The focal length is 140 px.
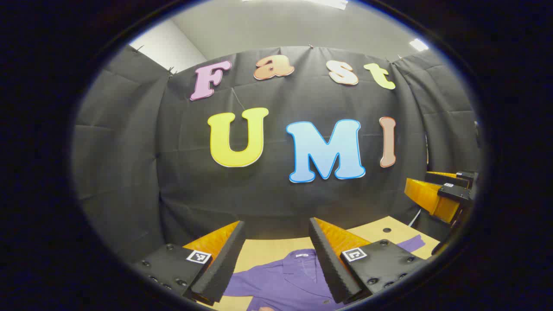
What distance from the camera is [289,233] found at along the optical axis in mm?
921

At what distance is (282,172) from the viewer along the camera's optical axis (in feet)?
3.007

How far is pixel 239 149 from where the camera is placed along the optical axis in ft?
3.133

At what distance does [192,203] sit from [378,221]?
1.664 m

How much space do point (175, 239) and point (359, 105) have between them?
96.48 inches

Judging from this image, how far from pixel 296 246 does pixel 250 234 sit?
38.3 cm

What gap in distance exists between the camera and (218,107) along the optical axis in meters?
1.015

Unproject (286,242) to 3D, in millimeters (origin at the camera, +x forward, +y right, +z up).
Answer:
(882, 85, -740)

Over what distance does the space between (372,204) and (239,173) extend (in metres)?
1.089

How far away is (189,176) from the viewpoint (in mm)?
1008

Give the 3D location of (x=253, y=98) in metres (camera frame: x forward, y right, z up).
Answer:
(0.961, -0.171, 0.528)

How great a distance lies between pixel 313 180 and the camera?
86.8 centimetres

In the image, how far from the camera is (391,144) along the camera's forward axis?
834 millimetres

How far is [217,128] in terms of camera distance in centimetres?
97.1

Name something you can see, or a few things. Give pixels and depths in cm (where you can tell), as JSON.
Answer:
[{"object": "purple collared garment", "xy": [283, 281]}, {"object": "black cloth wall", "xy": [276, 203], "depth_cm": 92.4}, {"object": "wooden table", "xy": [268, 251], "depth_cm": 80.1}]
